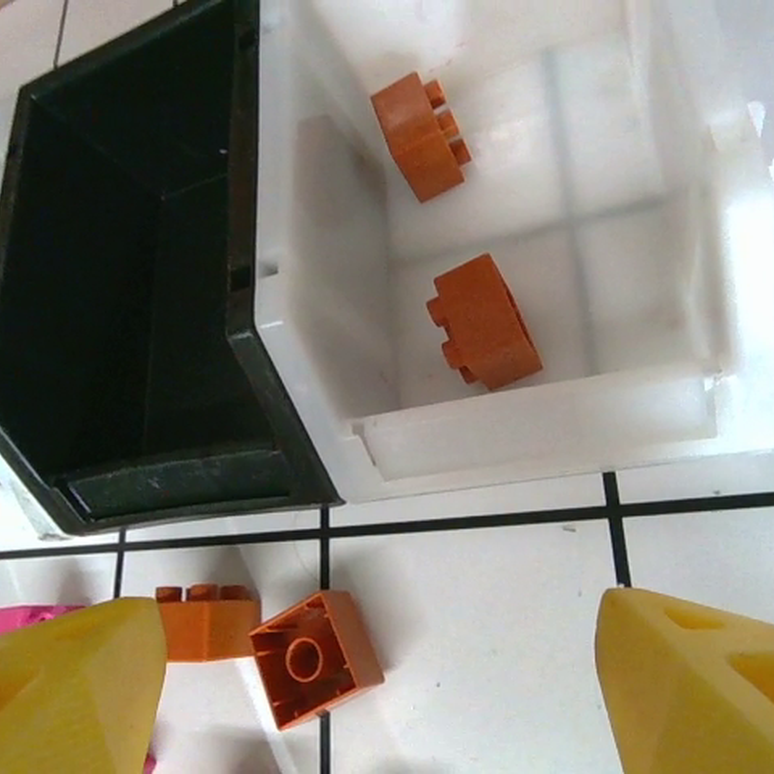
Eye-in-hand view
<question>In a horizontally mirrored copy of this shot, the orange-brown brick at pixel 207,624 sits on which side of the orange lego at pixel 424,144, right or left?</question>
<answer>right</answer>
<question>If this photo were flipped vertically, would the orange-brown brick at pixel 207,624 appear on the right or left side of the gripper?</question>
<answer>left</answer>
